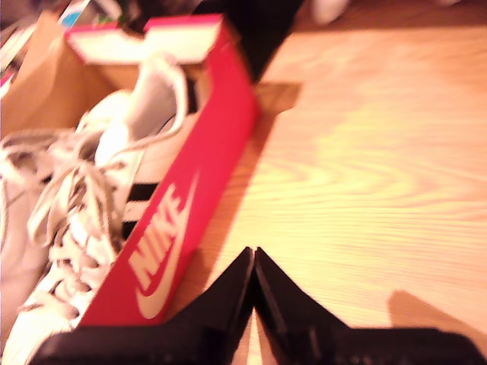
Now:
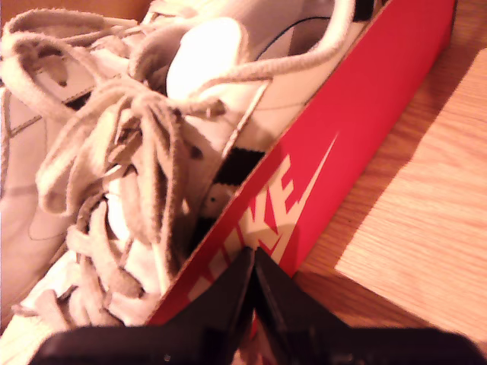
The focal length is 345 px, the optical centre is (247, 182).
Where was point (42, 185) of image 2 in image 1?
[31, 227]
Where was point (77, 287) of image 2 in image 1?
[60, 281]
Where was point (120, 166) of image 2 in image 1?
[76, 207]
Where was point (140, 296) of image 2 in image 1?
[97, 266]
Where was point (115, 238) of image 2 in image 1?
[78, 242]
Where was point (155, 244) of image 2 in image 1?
[102, 235]
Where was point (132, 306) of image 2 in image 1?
[93, 273]
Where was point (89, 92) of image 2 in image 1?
[52, 172]
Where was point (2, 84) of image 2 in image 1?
[2, 176]
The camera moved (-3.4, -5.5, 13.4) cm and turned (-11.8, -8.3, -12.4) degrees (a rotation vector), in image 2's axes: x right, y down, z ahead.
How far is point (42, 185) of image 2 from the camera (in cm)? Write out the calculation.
In image 1: (31, 227)
Lens distortion: small
Without the rotation = (31, 227) rotated by (11.8, 8.3, 12.4) degrees = (97, 116)
Parallax in y = 116 - 185 = -69 px
Pixels from centre = 116 - 182 = -66 px
Depth = (focal length × move down - pixels from centre × move ahead) / parallax = (345 × (-5.5) - (-66) × 13.4) / (-69) = (-1897.5 - (-884.4)) / (-69) = -1013.1 / (-69) = 14.7 cm
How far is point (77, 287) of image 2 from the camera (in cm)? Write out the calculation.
In image 1: (60, 281)
Lens distortion: small
Without the rotation = (60, 281) rotated by (11.8, 8.3, 12.4) degrees = (116, 171)
Parallax in y = 171 - 287 = -116 px
Pixels from centre = 171 - 182 = -11 px
Depth = (focal length × move down - pixels from centre × move ahead) / parallax = (345 × (-5.5) - (-11) × 13.4) / (-116) = (-1897.5 - (-147.4)) / (-116) = -1750.1 / (-116) = 15.1 cm
